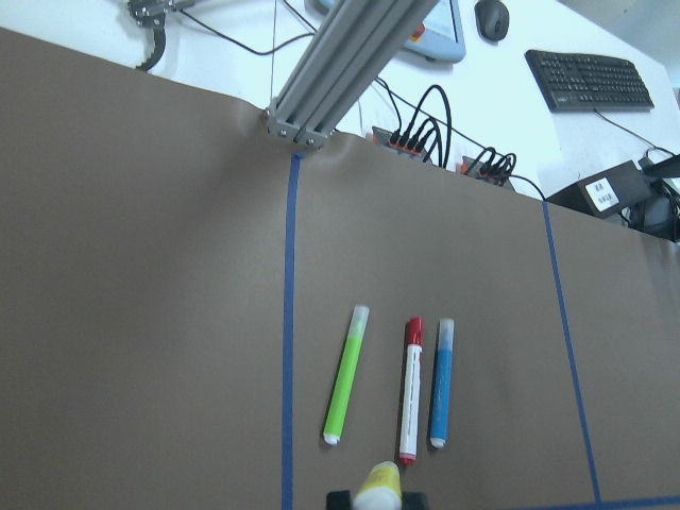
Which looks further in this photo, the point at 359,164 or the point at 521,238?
the point at 521,238

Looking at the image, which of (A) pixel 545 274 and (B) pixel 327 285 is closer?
(B) pixel 327 285

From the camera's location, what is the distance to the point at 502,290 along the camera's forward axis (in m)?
0.625

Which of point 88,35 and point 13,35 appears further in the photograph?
point 88,35

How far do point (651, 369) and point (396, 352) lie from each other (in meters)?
0.454

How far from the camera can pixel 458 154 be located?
2.768 ft

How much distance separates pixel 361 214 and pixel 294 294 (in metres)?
0.135

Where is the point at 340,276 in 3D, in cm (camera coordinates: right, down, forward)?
(0.1, 2.1, 51.3)

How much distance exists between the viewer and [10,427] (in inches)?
13.19

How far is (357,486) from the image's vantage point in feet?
1.441

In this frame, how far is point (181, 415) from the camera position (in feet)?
1.282

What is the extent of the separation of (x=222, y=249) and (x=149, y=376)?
131mm

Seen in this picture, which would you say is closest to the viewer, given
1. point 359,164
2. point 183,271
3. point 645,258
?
point 183,271

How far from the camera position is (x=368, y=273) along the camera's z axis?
0.533 meters

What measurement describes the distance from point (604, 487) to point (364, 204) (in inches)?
17.35

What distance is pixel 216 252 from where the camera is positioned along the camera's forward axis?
456 millimetres

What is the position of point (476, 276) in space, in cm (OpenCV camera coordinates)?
(16.9, 2.5, 61.2)

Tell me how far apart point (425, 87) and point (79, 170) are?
0.624 m

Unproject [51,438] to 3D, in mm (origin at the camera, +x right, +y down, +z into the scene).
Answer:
(-202, 127, 345)

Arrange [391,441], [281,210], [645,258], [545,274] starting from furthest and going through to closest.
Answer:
[645,258] → [545,274] → [281,210] → [391,441]

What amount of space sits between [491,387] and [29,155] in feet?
1.672

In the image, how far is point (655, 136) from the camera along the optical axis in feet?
4.119

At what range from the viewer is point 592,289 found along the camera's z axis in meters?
0.720
